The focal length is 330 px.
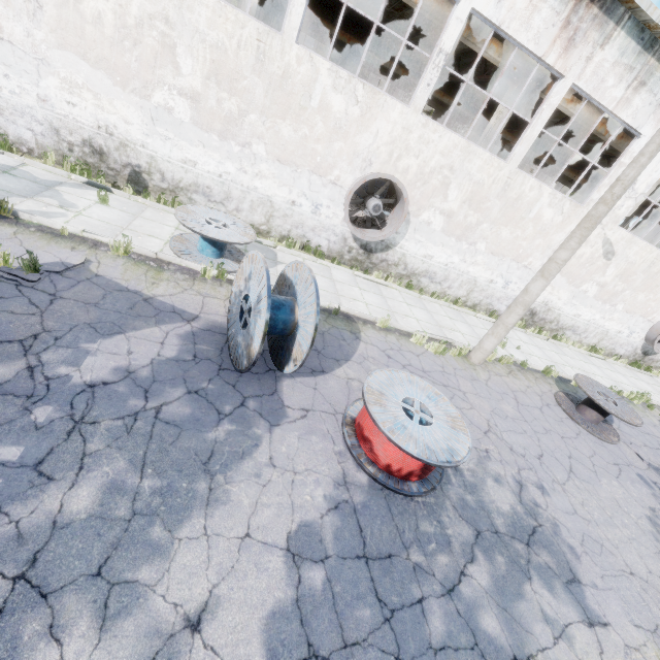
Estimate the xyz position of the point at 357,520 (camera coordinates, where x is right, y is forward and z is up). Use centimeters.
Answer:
(38, 463, -267)

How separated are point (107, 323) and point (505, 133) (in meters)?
29.9

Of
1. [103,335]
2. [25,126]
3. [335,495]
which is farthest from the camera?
[25,126]

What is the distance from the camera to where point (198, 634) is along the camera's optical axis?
10.1ft

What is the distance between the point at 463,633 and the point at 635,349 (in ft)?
69.1

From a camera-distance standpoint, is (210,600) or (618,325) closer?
(210,600)

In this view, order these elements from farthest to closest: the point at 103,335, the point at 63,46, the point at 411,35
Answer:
the point at 411,35 → the point at 63,46 → the point at 103,335

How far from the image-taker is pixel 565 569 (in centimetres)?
542

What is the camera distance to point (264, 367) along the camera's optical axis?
20.9ft

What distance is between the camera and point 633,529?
698cm

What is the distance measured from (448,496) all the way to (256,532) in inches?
133

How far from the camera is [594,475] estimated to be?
316 inches

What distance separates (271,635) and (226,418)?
2677 mm

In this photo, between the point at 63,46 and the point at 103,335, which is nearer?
the point at 103,335

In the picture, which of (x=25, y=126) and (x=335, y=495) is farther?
(x=25, y=126)

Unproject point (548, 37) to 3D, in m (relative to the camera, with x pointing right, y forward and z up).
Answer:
(6.28, 9.50, 8.42)

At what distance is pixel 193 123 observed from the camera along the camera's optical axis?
9.52 meters

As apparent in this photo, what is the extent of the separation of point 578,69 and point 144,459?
14973 millimetres

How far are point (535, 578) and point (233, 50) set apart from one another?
1309 centimetres

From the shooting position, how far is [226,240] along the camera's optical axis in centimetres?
807

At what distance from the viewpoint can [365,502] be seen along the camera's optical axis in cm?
491

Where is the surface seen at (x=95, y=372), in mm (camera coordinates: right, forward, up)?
(-3421, 4812, -624)

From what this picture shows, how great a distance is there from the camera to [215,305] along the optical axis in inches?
287
